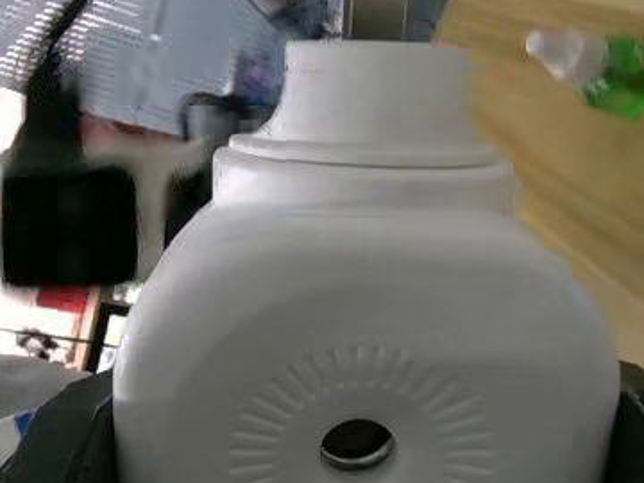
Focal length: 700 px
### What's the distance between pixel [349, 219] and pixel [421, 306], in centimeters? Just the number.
1.2

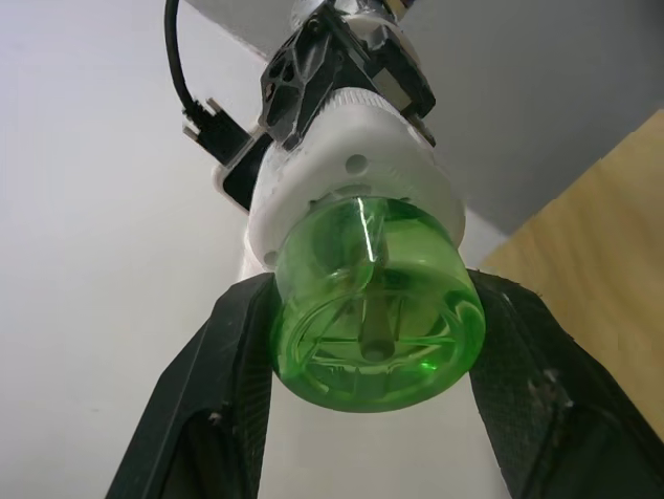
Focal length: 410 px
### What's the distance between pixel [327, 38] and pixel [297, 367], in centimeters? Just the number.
10.5

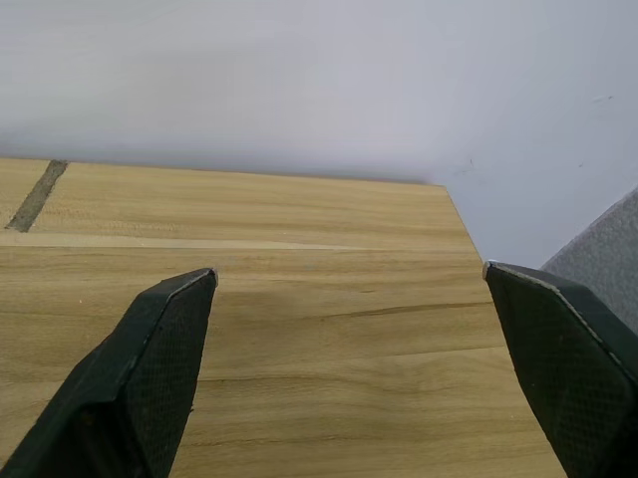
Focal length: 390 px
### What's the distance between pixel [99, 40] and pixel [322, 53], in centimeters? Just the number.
9.7

